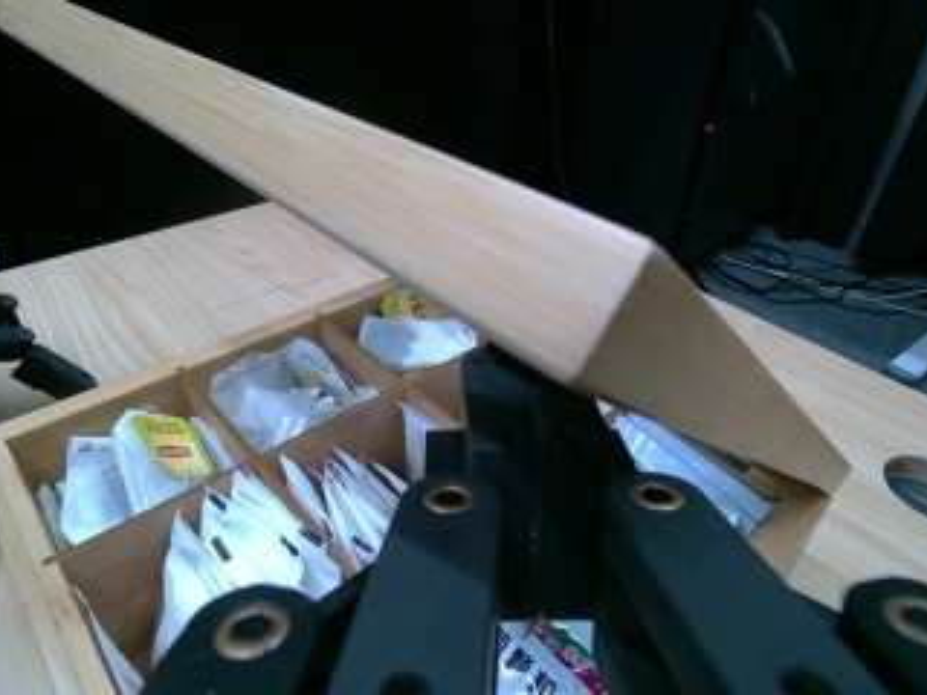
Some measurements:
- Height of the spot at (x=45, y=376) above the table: 2.2 cm
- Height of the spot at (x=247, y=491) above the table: 7.2 cm
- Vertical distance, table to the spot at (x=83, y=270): 0.0 cm
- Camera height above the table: 23.9 cm
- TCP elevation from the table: 17.0 cm
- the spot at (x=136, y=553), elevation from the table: 5.8 cm
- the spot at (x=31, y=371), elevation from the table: 2.6 cm
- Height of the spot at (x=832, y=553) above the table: 0.0 cm
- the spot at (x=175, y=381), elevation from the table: 6.8 cm
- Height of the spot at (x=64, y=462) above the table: 5.4 cm
